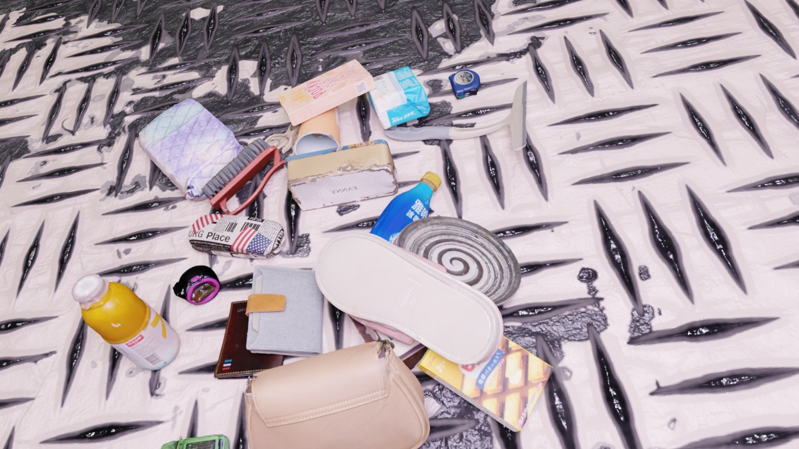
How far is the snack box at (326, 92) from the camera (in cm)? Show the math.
Opposite edges: (285, 110), (368, 72)
Actual size ≈ 16.0 cm
Apparent size = √((368 - 285)² + (110 - 72)²) = 91 px
Focal length ≈ 570 px
Depth = focal length × actual size / apparent size = 570 × 16.0 / 91 = 100.2 cm
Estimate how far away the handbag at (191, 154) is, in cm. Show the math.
Opposite edges: (142, 129), (204, 197)
Actual size ≈ 16.5 cm
Apparent size = √((204 - 142)² + (197 - 129)²) = 92 px
Depth = focal length × actual size / apparent size = 570 × 16.5 / 92 = 102.2 cm
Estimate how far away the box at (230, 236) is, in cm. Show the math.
Opposite edges: (189, 231), (283, 242)
Actual size ≈ 15.2 cm
Apparent size = √((283 - 189)² + (242 - 231)²) = 95 px
Depth = focal length × actual size / apparent size = 570 × 15.2 / 95 = 91.2 cm
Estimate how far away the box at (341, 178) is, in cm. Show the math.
Opposite edges: (288, 186), (394, 165)
Actual size ≈ 17.3 cm
Apparent size = √((394 - 288)² + (186 - 165)²) = 108 px
Depth = focal length × actual size / apparent size = 570 × 17.3 / 108 = 91.3 cm
